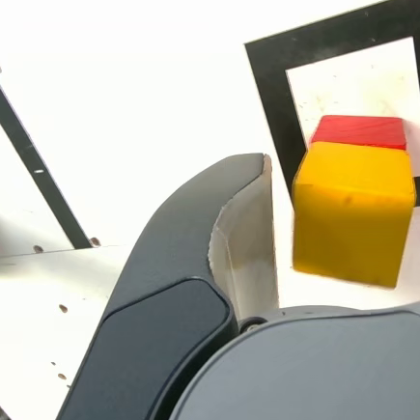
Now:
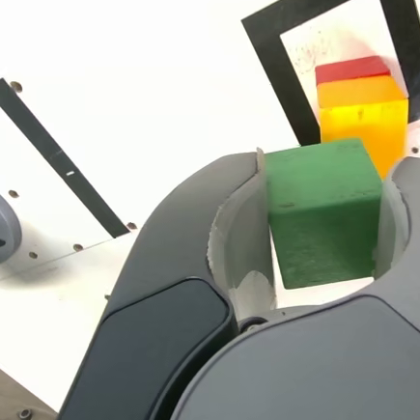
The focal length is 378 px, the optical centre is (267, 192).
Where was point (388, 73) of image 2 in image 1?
[403, 148]
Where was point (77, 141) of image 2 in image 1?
[50, 139]
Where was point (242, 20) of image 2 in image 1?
[246, 44]
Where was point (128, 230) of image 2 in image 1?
[91, 244]
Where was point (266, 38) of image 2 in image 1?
[269, 70]
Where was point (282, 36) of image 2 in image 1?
[289, 72]
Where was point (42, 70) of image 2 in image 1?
[22, 56]
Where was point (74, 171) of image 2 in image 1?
[43, 170]
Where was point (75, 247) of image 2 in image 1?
[36, 248]
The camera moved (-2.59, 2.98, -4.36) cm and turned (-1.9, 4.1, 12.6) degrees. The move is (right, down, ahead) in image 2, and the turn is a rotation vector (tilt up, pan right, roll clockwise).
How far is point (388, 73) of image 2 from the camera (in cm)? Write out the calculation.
In image 1: (403, 148)
Lens distortion: small
With the camera's turn undone = (403, 148) rotated by (1.9, -4.1, -12.6) degrees = (360, 111)
Shift in y = 111 − 73 = 38 px
Pixels from centre = 111 − 192 = -81 px
Depth = (focal length × move down − pixels from centre × move ahead) ÷ shift = (378 × 2.98 − (-81) × (-4.36)) ÷ 38 = (1126.44 − 353.16) ÷ 38 = 773.28 ÷ 38 = 20.3 cm
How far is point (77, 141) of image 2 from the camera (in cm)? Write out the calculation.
In image 1: (50, 139)
Lens distortion: small
With the camera's turn undone = (50, 139) rotated by (1.9, -4.1, -12.6) degrees = (4, 178)
Shift in x = 4 − 77 = -73 px
Pixels from centre = 4 − 267 = -263 px
Depth = (focal length × move right − pixels from centre × move ahead) ÷ shift = (378 × (-2.59) − (-263) × (-4.36)) ÷ (-73) = (-979.02 − 1146.68) ÷ (-73) = -2125.7 ÷ (-73) = 29.1 cm
